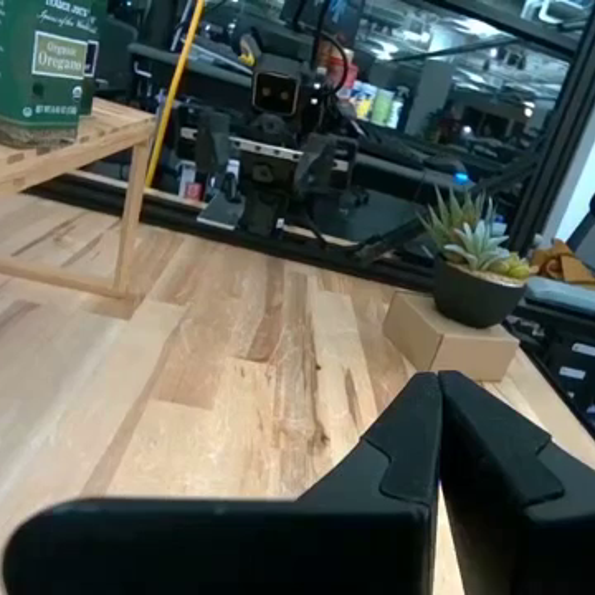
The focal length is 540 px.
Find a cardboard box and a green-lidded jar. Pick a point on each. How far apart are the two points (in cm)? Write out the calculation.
Cardboard box: at (442, 346), depth ≈ 51.9 cm
Green-lidded jar: at (12, 43), depth ≈ 23.4 cm
Gap in the image plane ≈ 27.4 cm
Depth gap = 51.9 − 23.4 = 28.5 cm
Straight-line distance = √(gap in the image plane² + depth gap²) = √(27.4² + 28.5²) = 39.5 cm
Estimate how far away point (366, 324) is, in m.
0.61
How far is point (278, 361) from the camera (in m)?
0.48
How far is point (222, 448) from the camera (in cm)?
35.8
